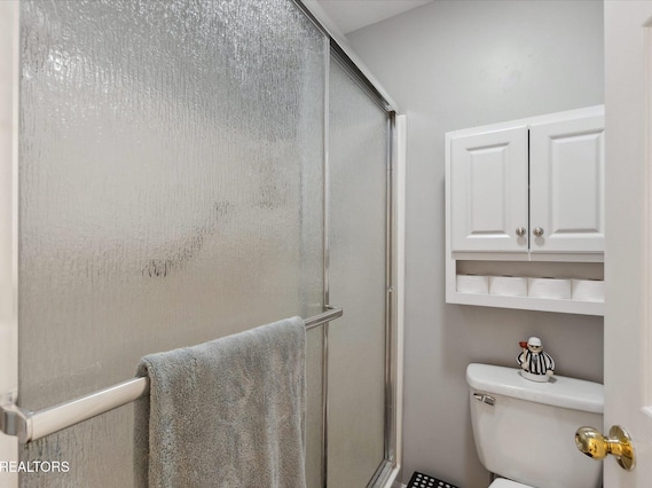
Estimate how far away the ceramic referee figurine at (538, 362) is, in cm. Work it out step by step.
Edges: (535, 336), (535, 381)
True size ≈ 16.2 cm
Apparent size = 381 − 336 = 45 px
Focal length ≈ 340 px
Depth = focal length × true size / apparent size = 340 × 16.2 / 45 = 122.4 cm
